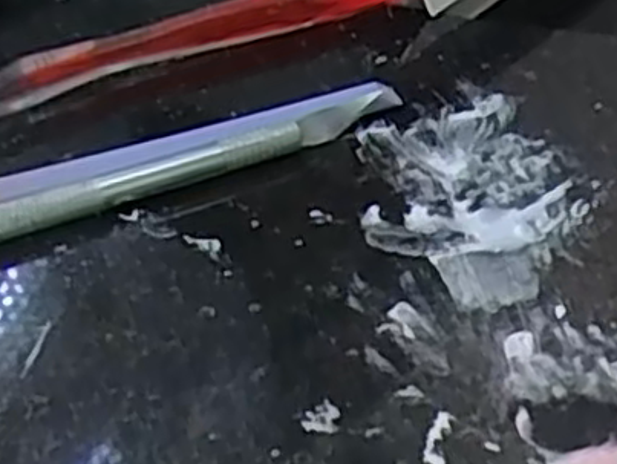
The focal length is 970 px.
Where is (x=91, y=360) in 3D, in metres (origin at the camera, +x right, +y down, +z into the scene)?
(-0.042, 0.025, 0.186)

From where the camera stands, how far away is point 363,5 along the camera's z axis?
0.900 feet

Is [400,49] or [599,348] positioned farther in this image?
[400,49]

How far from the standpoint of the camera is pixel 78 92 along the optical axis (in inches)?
10.06

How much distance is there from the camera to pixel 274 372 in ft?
0.60

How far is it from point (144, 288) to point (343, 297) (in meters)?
0.04

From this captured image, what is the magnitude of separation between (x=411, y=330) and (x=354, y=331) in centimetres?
1.1

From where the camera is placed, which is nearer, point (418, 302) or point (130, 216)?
point (418, 302)

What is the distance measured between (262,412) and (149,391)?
22 mm

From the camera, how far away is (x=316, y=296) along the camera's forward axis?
0.20 metres

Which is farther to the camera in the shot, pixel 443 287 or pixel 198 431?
pixel 443 287

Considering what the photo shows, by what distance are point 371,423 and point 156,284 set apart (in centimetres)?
5.7

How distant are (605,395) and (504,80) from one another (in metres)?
0.10

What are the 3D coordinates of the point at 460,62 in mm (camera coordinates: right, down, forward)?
(40, -45, 258)

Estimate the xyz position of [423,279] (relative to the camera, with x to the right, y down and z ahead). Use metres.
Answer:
(0.023, 0.010, 0.198)

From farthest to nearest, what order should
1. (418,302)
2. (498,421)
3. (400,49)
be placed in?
(400,49)
(418,302)
(498,421)

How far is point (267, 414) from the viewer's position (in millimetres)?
175

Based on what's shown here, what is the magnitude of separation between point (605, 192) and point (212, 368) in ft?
0.31

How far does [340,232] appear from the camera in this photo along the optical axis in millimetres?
210

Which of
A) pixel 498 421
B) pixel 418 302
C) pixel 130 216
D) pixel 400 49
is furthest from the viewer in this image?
pixel 400 49

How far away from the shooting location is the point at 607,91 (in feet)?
0.80

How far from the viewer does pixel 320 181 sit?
22.3cm

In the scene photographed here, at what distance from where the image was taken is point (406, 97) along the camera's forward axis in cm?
24.5
